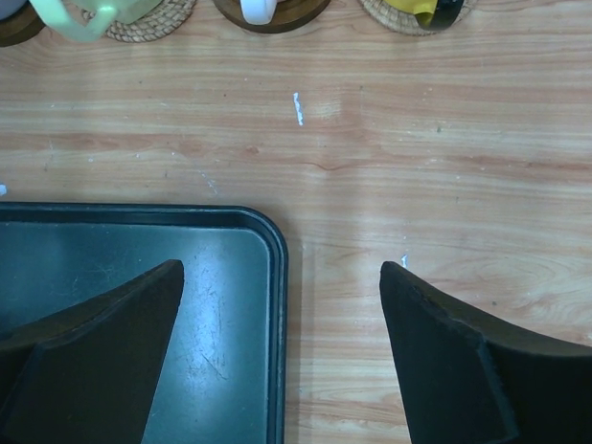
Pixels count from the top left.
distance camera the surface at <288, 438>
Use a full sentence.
The scene depth at the surface at <288, 438> is 28.1 cm.

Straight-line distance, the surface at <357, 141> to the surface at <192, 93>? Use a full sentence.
The surface at <192, 93> lies at a distance from the surface at <357, 141> of about 13.6 cm.

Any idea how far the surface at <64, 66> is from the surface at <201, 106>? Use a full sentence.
From the surface at <64, 66> to the surface at <201, 106> it is 12.2 cm.

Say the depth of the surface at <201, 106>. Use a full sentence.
The picture puts the surface at <201, 106> at a depth of 29.3 cm.

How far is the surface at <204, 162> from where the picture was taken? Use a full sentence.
The range from the camera to the surface at <204, 162> is 29.2 cm.

